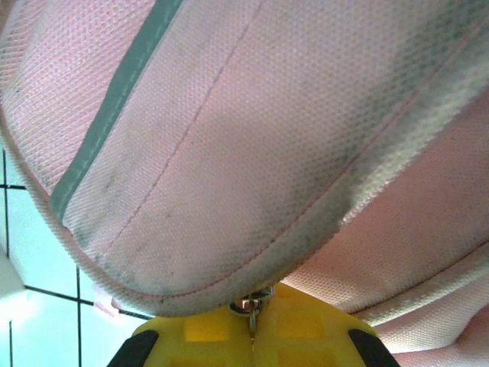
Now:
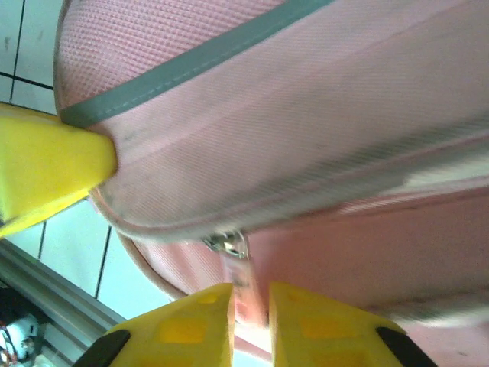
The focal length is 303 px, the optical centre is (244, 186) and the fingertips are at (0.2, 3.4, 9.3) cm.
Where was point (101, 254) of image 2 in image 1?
[76, 346]
